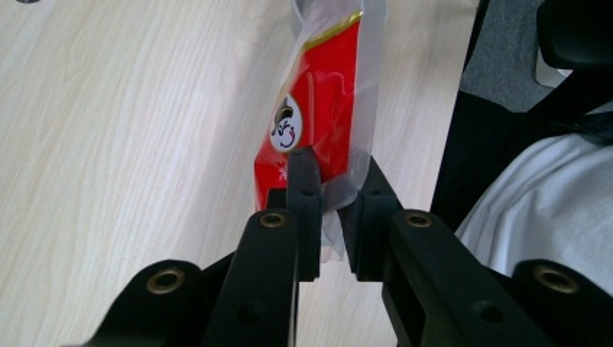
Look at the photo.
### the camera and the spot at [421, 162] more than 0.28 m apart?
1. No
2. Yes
2

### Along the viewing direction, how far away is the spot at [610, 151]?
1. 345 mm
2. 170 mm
1

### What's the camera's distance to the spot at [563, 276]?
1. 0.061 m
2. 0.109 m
1

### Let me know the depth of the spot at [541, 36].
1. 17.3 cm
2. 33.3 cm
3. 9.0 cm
2

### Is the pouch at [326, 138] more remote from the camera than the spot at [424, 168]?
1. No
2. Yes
1

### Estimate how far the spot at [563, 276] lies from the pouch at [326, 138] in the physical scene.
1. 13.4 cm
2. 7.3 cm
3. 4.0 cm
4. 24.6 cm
2

